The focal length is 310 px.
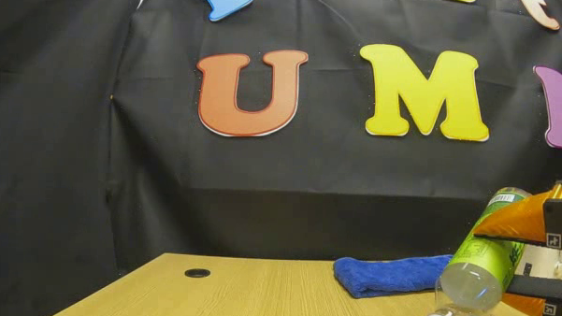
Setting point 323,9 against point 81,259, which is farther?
point 323,9

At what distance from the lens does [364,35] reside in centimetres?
76.9

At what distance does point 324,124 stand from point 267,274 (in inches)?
16.66

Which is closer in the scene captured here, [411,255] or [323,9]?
[411,255]

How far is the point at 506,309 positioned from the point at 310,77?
730mm

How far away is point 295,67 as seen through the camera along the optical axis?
78.6 centimetres

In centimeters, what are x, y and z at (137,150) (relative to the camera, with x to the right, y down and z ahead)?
(-41.0, -3.8, 79.7)

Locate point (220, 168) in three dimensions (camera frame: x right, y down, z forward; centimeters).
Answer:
(-15.4, 2.9, 74.8)

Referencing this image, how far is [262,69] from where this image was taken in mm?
802

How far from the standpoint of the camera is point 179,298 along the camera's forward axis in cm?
40.6

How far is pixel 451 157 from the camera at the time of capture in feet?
2.173

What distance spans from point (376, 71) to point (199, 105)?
1.596 ft

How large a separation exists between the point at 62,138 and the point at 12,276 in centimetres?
42.6

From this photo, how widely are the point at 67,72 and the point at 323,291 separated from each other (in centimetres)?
90.2

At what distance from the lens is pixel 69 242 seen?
2.003ft

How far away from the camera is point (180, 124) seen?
2.591 ft

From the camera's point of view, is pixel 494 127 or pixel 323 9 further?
pixel 323 9

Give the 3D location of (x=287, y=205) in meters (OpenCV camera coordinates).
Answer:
(0.016, 0.127, 0.704)

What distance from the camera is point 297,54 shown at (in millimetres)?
795

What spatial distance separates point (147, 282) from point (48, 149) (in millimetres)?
484

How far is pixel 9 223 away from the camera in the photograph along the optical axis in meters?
0.472
